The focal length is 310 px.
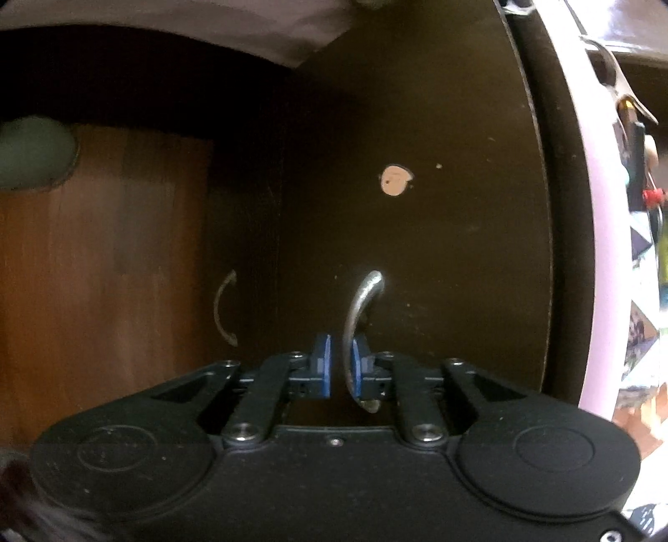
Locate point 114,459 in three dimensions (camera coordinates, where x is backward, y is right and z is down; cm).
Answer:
(-4.0, -4.3, 3.5)

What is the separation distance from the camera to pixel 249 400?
7.2 cm

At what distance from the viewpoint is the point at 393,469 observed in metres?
0.047

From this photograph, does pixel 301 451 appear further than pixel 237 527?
Yes

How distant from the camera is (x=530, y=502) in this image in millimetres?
33

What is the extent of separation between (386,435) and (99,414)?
0.067 metres

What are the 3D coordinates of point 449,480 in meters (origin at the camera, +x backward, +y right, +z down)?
(-0.043, 0.019, 0.035)

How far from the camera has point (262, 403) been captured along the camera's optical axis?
70 millimetres

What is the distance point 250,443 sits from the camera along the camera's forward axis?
2.12 inches

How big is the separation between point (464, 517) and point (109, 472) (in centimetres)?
6.0

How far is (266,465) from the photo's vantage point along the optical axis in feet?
0.155

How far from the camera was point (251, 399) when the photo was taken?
0.237ft

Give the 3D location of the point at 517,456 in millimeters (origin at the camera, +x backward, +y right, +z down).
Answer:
(-45, 34, 34)

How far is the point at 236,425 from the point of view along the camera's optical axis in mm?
60

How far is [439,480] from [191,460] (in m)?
0.045

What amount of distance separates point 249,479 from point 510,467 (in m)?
0.046

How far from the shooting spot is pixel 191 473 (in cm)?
4.2
